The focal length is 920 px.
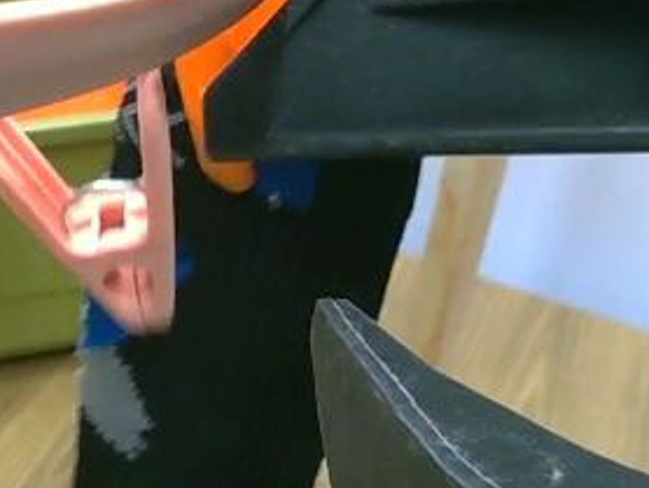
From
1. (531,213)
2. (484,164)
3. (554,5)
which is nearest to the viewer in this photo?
(554,5)

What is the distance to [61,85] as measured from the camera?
11.4 cm

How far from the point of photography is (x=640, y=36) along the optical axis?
0.141 meters

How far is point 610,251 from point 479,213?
28.8 cm

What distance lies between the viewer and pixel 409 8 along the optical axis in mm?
144

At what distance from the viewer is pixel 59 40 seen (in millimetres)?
108

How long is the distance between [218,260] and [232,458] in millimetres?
65

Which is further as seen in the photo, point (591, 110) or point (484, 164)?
point (484, 164)

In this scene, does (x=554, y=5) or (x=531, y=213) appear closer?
(x=554, y=5)

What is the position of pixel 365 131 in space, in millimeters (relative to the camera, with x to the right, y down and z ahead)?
(6, -18, 150)

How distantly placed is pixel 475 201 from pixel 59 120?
0.200m

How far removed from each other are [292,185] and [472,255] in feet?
0.768

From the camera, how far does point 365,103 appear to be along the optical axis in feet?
0.488

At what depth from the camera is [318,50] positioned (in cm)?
14.8

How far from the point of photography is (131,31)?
11.8cm

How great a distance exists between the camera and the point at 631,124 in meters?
0.141

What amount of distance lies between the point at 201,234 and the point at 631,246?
0.508 meters

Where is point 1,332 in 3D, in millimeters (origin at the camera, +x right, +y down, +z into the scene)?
(-182, 50, 497)

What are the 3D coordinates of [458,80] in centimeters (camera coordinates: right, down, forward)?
(2.0, -2.5, 14.6)

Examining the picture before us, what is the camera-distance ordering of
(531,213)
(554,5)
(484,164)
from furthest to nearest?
1. (531,213)
2. (484,164)
3. (554,5)

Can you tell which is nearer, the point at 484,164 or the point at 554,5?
the point at 554,5

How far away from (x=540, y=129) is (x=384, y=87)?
0.080ft

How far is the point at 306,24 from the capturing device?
147mm
